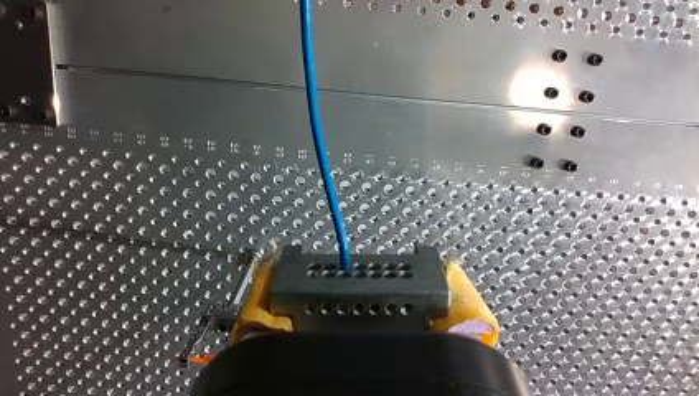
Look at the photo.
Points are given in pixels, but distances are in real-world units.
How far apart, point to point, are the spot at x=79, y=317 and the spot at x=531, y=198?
0.445 m.
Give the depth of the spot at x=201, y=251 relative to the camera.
0.465 m.
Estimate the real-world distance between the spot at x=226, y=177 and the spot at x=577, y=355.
0.387 m.
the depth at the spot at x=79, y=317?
0.487 m.
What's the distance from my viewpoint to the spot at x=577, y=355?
0.503 m.
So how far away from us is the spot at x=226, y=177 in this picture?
0.444 m.
